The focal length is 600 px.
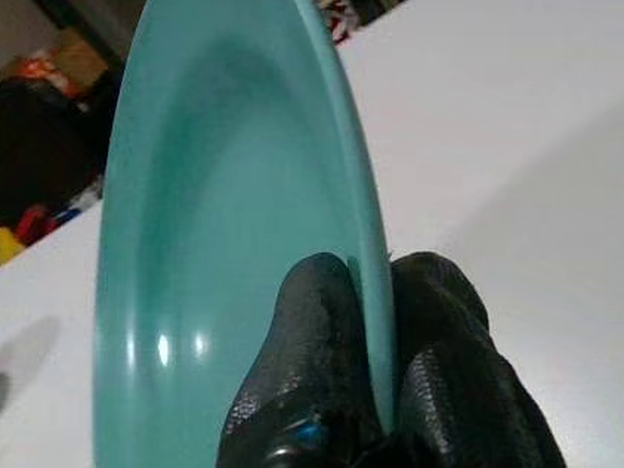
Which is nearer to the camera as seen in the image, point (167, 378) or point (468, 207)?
point (167, 378)

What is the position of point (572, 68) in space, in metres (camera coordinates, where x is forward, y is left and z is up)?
(0.376, -0.166, 0.106)

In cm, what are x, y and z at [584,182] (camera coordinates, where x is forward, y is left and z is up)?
(30.1, -13.8, 2.6)

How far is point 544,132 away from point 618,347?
0.531ft

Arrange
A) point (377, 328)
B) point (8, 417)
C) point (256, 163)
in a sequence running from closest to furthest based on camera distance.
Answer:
point (377, 328)
point (256, 163)
point (8, 417)

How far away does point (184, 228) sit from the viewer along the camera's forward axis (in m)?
0.208

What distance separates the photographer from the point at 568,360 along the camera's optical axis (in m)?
0.235

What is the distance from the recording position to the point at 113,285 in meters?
0.235

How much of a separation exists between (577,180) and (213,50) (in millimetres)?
220

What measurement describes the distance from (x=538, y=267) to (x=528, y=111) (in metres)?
0.136

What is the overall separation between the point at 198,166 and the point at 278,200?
0.184ft

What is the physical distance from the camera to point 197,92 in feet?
0.579

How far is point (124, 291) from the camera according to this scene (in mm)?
233

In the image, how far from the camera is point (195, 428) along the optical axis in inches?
7.98

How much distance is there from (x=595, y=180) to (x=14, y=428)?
0.497m

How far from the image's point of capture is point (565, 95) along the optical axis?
1.187 ft

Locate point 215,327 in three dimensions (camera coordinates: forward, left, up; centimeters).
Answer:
(19.4, 3.1, -3.0)

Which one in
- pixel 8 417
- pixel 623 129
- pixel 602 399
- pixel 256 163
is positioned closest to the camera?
pixel 256 163

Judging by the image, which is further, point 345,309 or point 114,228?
point 114,228

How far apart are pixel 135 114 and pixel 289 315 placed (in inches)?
5.88

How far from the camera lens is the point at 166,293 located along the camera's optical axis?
8.72 inches

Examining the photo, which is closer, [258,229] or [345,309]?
[345,309]

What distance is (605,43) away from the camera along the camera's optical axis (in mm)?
373
